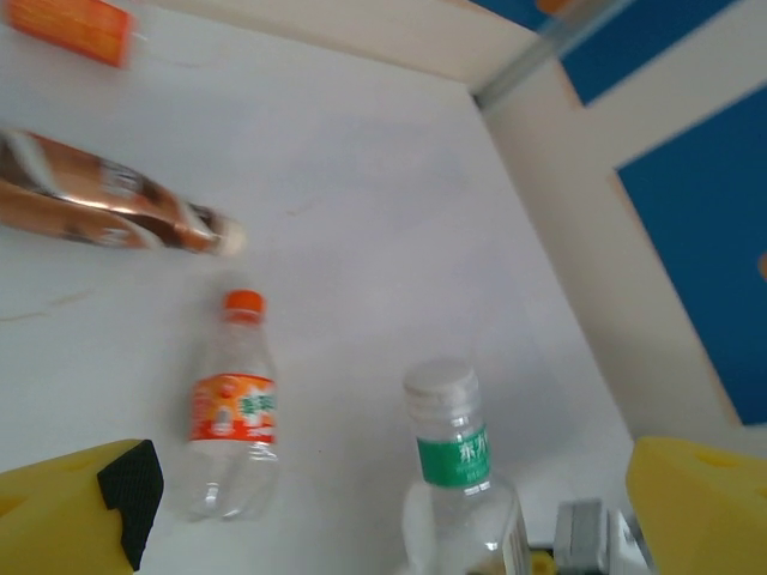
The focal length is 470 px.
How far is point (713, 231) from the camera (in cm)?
65.0
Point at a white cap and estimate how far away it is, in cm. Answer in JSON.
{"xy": [440, 386], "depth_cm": 24.6}
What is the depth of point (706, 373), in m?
0.68
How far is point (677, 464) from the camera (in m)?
0.08
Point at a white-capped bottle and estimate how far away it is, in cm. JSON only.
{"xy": [461, 514], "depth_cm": 24.4}
